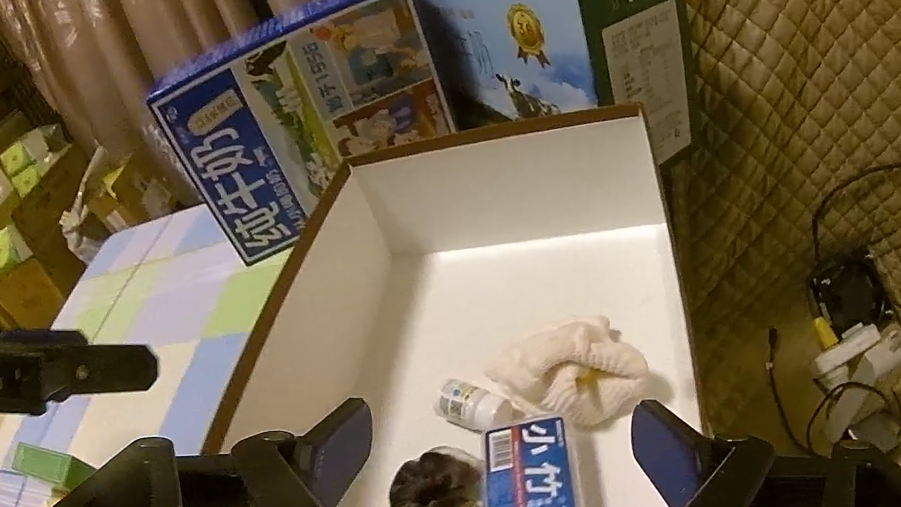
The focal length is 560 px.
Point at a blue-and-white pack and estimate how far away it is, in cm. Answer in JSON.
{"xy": [530, 491], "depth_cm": 29.2}
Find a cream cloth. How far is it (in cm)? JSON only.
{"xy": [571, 370], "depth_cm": 32.7}
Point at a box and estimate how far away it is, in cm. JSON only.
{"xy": [260, 117], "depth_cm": 49.8}
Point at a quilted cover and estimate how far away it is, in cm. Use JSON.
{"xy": [816, 30], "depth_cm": 51.8}
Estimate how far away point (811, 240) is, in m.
0.67
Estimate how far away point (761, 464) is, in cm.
8.1
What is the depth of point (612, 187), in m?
0.45
